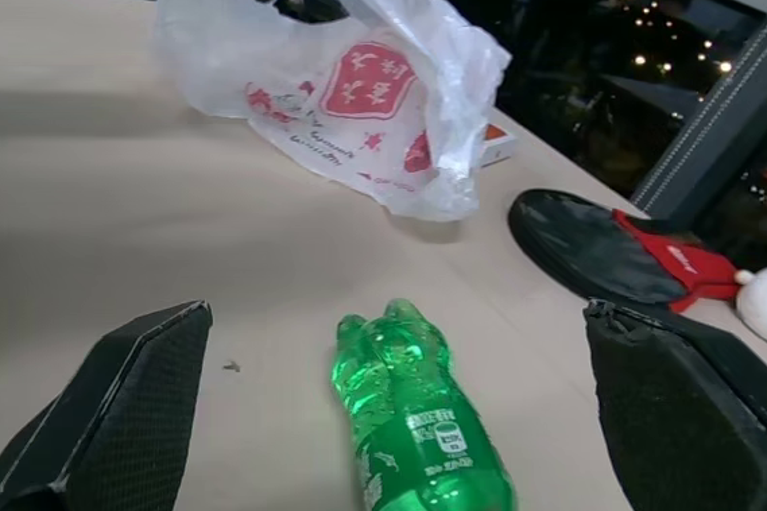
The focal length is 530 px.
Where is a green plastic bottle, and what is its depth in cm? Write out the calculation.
Location: (438, 492)
Edges: (360, 478), (487, 438)
Span in pixels = sqrt((487 - 360)^2 + (478 - 438)^2) = 133 px
Physical span: about 5.4 cm
Distance from the camera = focal length * physical span / span in pixels = 530 * 5.4 / 133 = 21.5 cm
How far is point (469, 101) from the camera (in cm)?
41.5
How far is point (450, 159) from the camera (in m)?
0.382
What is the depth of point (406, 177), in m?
0.479
